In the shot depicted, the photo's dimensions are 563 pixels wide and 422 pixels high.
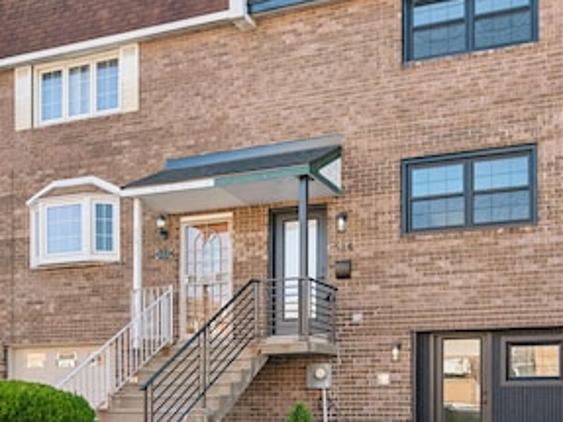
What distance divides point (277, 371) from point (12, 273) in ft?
18.1

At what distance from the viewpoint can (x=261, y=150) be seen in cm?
1259

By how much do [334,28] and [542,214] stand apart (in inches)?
167

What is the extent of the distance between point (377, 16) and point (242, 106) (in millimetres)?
2563

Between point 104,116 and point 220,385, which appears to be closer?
point 220,385

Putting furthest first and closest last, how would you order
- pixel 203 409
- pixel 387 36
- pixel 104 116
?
pixel 104 116, pixel 387 36, pixel 203 409

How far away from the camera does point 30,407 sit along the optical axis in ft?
23.7

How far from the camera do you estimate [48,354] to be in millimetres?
14409

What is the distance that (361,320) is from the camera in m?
11.7

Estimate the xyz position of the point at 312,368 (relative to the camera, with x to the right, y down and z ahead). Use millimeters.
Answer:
(470, 2316, 11851)

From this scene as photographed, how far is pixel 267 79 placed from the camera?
12.8 metres

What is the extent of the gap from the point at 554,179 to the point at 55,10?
931cm

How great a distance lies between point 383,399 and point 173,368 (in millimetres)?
3086

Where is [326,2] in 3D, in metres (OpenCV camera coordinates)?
(0.70, -3.18, 12.37)

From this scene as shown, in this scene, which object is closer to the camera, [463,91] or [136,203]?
[463,91]

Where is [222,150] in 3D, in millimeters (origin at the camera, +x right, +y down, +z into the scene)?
(-925, -966, 12939)

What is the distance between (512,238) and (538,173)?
3.10ft

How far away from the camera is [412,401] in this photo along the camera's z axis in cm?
1125

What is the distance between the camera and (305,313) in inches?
435

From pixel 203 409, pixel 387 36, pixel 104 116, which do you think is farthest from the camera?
pixel 104 116

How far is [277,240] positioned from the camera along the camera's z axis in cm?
1261

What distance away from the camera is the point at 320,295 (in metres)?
11.9
